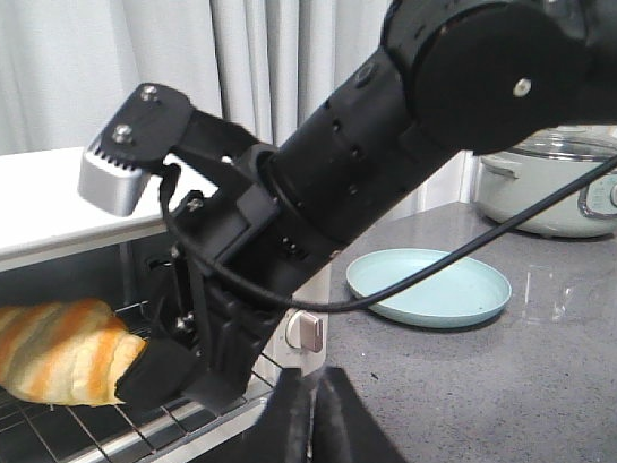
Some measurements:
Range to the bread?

0.350 metres

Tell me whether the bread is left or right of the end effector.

left

